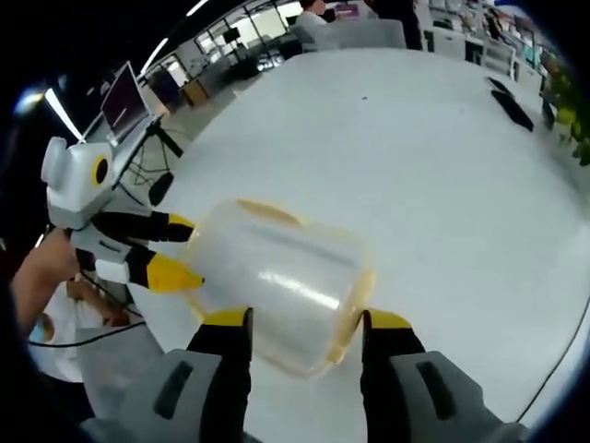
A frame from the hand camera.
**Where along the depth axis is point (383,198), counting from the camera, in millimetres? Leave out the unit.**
214

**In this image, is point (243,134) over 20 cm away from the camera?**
Yes.

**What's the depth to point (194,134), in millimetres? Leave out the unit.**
2538

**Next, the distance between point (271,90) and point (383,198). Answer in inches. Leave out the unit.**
20

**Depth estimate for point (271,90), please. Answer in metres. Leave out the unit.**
0.50

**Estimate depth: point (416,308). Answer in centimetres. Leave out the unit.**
15

